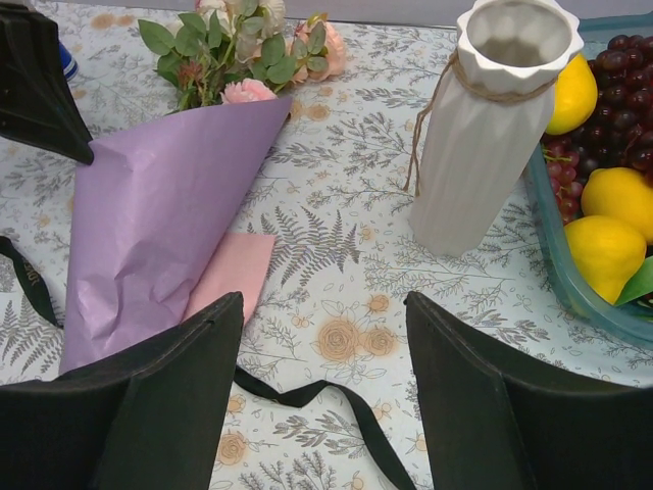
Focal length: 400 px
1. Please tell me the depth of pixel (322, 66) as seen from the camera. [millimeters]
That's 534 mm.
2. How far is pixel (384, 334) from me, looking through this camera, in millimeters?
I'd say 401 mm.
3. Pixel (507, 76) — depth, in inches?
The depth is 8.7 in.
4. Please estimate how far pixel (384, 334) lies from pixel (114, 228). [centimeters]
It's about 27.6 cm.
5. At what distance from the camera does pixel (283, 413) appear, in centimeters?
37.8 cm from the camera.
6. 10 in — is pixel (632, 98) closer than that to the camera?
no
